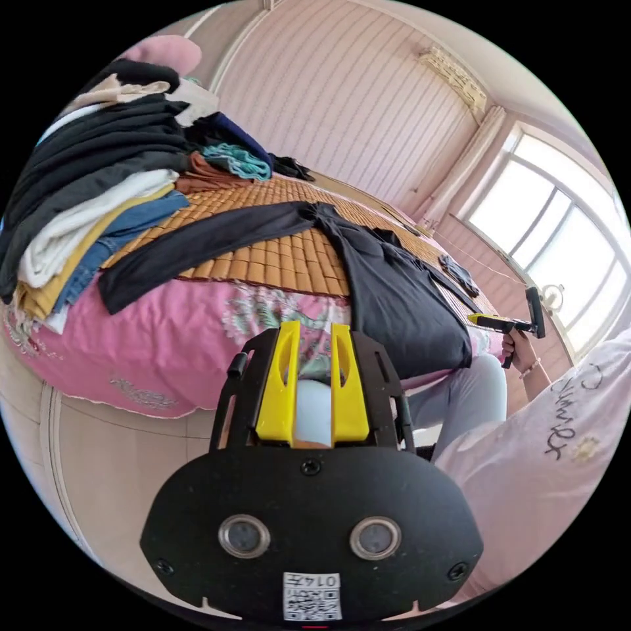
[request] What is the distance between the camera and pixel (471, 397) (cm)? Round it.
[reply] About 44 cm from the camera.
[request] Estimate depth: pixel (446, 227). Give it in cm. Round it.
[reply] I'd say 196 cm.
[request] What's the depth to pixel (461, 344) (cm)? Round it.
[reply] Approximately 44 cm.
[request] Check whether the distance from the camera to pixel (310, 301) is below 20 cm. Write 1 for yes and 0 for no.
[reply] 0
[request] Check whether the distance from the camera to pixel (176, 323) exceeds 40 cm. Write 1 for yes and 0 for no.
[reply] 0
